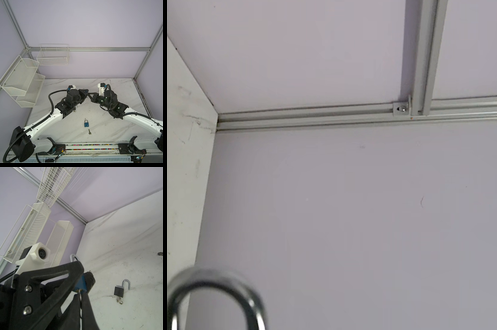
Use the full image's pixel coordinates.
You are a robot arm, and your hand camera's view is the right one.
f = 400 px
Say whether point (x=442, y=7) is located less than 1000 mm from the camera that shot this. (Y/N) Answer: Y.
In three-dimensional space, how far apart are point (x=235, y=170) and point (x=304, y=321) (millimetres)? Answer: About 299 mm.
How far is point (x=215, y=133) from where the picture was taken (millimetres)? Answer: About 786 mm.
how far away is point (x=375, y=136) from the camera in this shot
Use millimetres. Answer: About 820 mm.
